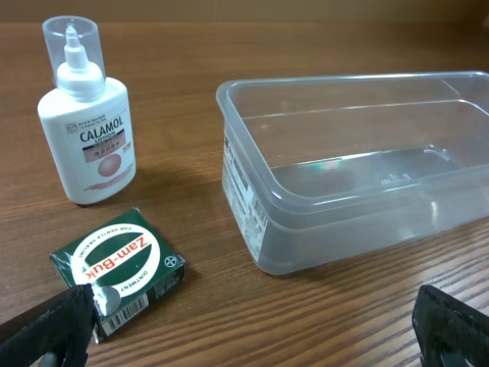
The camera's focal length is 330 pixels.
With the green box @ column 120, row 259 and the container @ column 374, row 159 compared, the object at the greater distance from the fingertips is the container.
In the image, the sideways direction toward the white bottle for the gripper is left.
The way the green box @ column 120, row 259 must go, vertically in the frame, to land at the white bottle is up.
